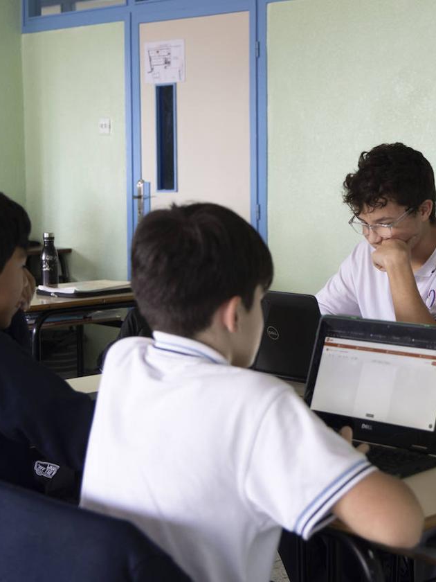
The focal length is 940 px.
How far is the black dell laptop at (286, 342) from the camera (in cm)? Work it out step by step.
Edges: (295, 293), (282, 378)
True span ≈ 22.0 cm
Span in the image = √((295 - 282)² + (378 - 293)²) = 86 px
Distance = focal length × true span / span in the image = 940 × 22.0 / 86 = 240.5 cm
